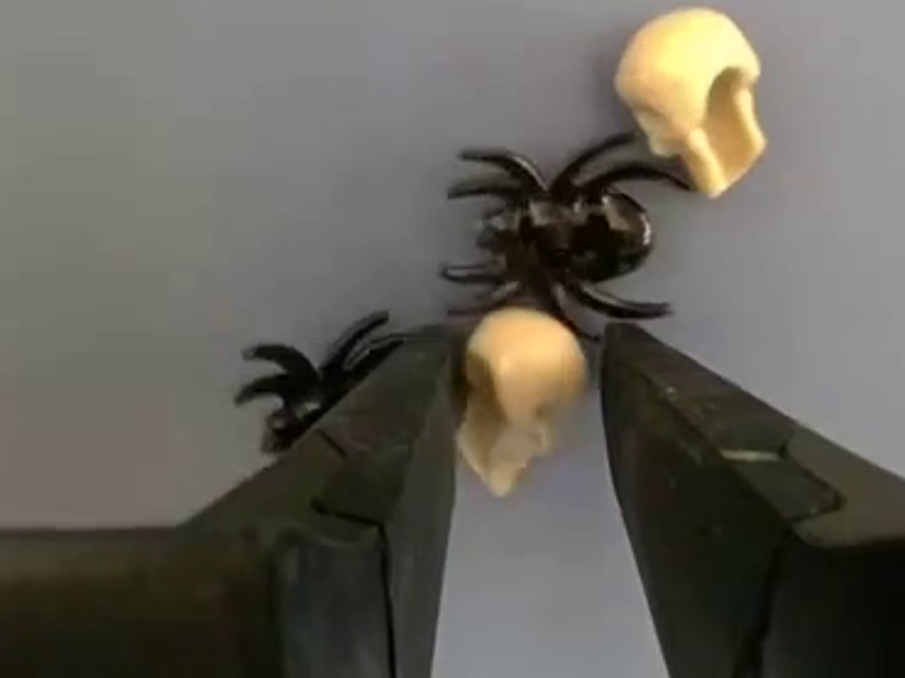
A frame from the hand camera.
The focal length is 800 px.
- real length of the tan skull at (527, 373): 23 mm
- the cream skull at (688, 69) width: 15 mm
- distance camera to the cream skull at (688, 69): 92 mm
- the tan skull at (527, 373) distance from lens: 101 mm
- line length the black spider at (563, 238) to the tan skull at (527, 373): 19 mm
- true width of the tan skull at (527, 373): 14 mm
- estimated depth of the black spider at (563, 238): 106 mm
